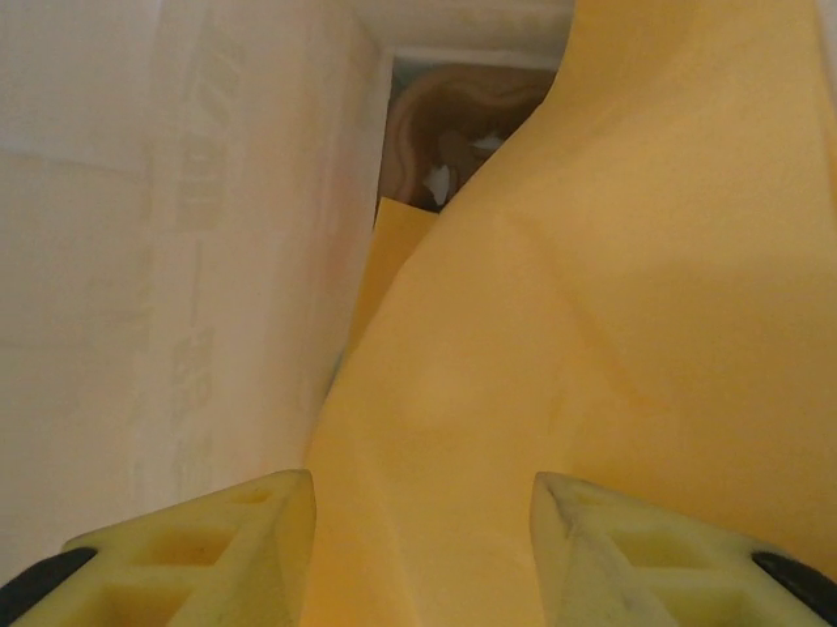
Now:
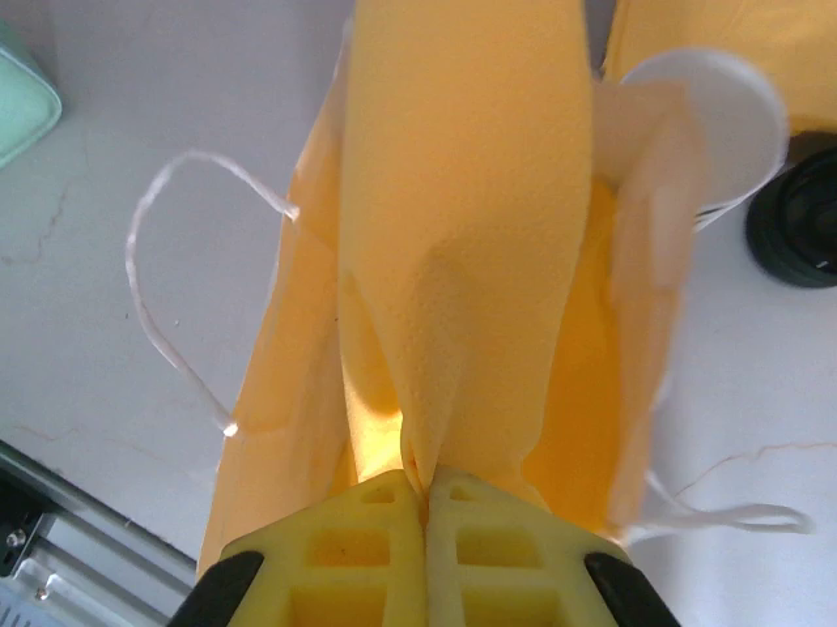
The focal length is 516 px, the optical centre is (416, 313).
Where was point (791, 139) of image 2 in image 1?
out of view
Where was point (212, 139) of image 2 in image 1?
out of view
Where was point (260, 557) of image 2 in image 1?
on the gripper
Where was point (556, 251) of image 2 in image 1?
moved
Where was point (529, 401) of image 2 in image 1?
moved
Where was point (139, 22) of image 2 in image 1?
out of view
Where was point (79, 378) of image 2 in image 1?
out of view
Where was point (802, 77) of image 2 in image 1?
out of view
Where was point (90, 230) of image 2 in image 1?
out of view
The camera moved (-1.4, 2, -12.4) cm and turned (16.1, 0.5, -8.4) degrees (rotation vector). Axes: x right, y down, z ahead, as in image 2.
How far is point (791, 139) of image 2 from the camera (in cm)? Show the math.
Match in image 1: out of view, so can't triangulate
Depth ≈ 37.5 cm
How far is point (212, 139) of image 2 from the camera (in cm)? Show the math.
Match in image 1: out of view, so can't triangulate
Depth ≈ 46.8 cm
